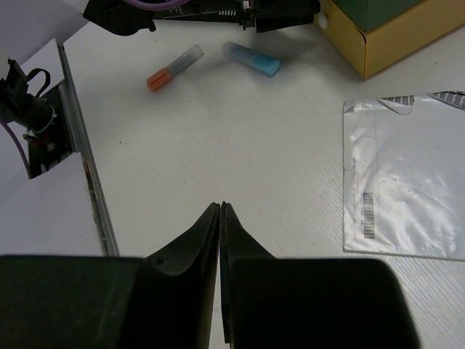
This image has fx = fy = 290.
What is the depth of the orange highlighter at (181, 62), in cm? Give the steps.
True size ≈ 11.6 cm
Edge pixels: (148, 87), (201, 48)
Size in the image = sqrt((201 - 148)^2 + (87 - 48)^2) = 66 px
Depth = focal length * true size / size in the image = 290 * 11.6 / 66 = 51.0 cm
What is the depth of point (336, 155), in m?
0.34
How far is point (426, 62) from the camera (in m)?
0.35
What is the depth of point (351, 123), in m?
0.35
